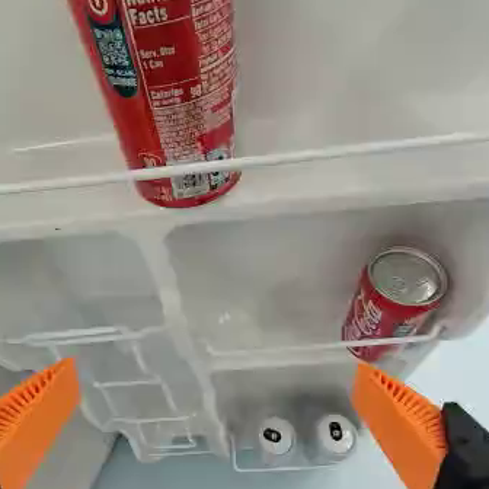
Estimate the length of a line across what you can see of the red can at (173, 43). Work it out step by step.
Physical size: about 5.2 cm
Opposite edges: (85, 48), (233, 41)
Size in the image = sqrt((233 - 85)^2 + (48 - 41)^2) = 148 px
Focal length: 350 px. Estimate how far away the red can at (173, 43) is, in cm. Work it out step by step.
Depth = focal length * physical size / size in the image = 350 * 5.2 / 148 = 12.3 cm
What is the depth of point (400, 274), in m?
0.262
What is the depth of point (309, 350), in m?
0.332
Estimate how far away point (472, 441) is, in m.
0.117
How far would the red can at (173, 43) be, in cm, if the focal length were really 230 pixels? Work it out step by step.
Depth = focal length * physical size / size in the image = 230 * 5.2 / 148 = 8.1 cm
